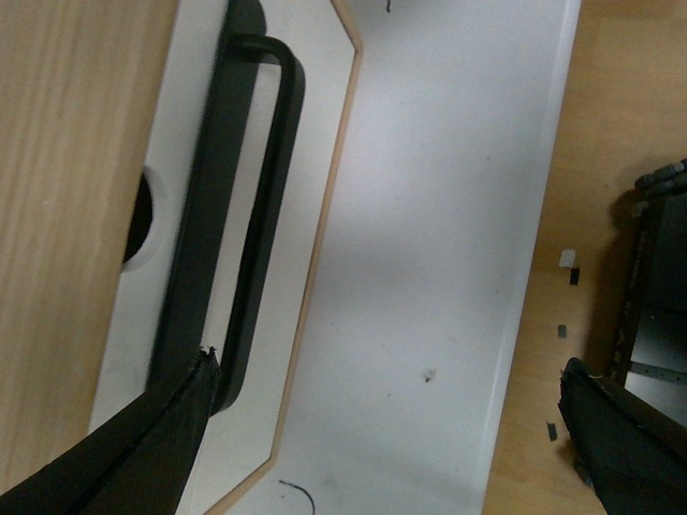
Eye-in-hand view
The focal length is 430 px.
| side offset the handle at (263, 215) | 1.7 in to the left |
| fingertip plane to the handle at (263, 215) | 3.5 in |
